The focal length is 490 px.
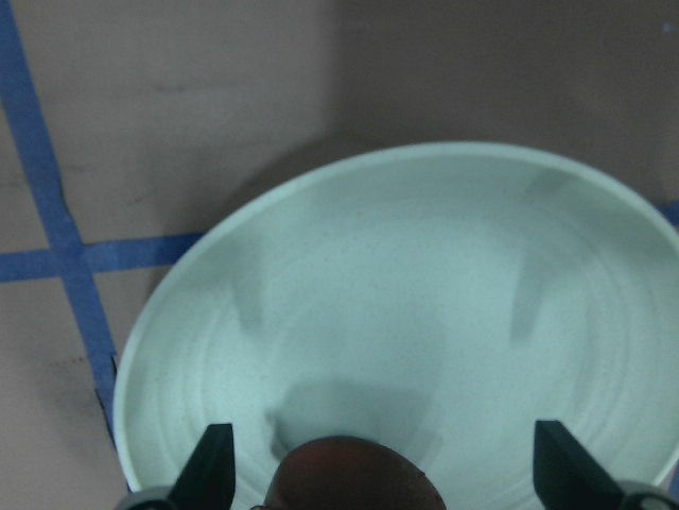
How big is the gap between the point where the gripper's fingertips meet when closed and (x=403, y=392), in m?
0.031

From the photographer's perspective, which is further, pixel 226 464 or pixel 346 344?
pixel 346 344

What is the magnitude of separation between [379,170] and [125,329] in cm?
10.6

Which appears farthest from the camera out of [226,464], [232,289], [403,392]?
[403,392]

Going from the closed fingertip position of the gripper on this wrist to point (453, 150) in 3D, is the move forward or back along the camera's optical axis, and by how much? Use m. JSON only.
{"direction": "back", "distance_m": 0.035}

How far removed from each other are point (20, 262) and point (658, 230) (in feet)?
0.640

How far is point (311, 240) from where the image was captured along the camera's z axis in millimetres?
156

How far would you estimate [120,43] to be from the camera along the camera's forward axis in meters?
0.132

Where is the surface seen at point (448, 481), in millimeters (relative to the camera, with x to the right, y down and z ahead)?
(45, 98, 211)

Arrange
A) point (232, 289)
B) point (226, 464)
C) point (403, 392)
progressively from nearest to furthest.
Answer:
point (226, 464) < point (232, 289) < point (403, 392)

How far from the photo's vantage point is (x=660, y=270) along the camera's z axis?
0.154m

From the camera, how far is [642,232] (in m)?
0.145

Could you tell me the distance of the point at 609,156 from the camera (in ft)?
0.517

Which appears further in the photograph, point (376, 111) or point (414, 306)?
point (414, 306)

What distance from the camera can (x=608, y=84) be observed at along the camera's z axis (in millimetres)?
148

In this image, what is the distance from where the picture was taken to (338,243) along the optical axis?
0.518 ft

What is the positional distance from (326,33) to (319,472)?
14.0 cm

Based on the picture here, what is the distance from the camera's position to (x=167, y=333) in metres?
0.150

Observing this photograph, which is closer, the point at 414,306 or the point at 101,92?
the point at 101,92

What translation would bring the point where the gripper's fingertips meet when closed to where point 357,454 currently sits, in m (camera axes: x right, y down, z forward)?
(-0.007, 0.015, 0.020)

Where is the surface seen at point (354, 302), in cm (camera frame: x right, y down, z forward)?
(0.4, 1.7, 16.9)

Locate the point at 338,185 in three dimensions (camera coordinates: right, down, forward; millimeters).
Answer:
(-1, -19, 132)

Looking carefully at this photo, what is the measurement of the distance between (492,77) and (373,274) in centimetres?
7.1

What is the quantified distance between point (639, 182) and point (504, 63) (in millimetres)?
63

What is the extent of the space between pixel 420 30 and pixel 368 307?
8.9 cm

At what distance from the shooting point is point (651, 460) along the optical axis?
18.6 centimetres

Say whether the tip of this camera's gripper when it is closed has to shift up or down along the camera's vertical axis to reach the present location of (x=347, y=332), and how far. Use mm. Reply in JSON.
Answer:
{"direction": "up", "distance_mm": 31}
